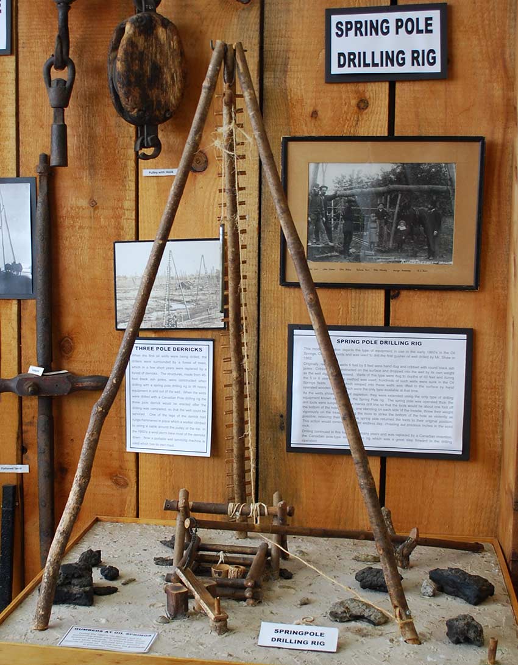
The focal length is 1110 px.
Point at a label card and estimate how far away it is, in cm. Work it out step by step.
Pixel: (106, 639)
Edge pixels: (61, 637), (152, 642)
Span in the image = sqrt((152 - 61)^2 + (642 - 637)^2) = 91 px
True span: about 18.5 cm
Depth = focal length * true span / span in the image = 1110 * 18.5 / 91 = 225.7 cm
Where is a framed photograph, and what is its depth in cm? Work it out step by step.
Pixel: (386, 210)
Edge pixels: (288, 200), (479, 220)
Span in the image = sqrt((479 - 288)^2 + (220 - 200)^2) = 192 px
True span: about 46.9 cm
Depth = focal length * true span / span in the image = 1110 * 46.9 / 192 = 271.1 cm
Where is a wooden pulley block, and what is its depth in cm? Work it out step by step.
Pixel: (147, 74)
Edge pixels: (145, 4), (147, 158)
Span in the image = sqrt((147 - 145)^2 + (158 - 4)^2) = 154 px
True span: about 37.0 cm
Depth = focal length * true span / span in the image = 1110 * 37.0 / 154 = 266.7 cm
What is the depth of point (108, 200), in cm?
283.5
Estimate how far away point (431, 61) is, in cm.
267.8
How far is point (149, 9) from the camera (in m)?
2.69
